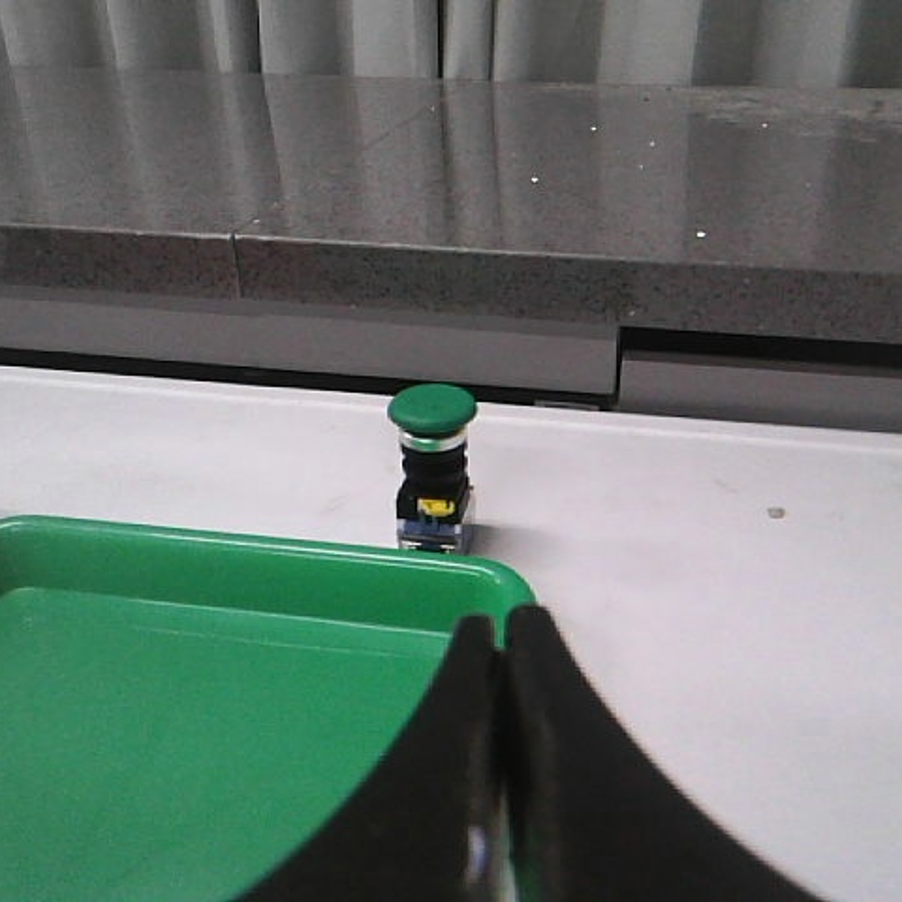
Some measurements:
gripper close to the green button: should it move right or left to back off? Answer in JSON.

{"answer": "right"}

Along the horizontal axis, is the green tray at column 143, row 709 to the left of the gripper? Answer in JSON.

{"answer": true}

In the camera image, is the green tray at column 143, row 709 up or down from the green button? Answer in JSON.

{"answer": "down"}

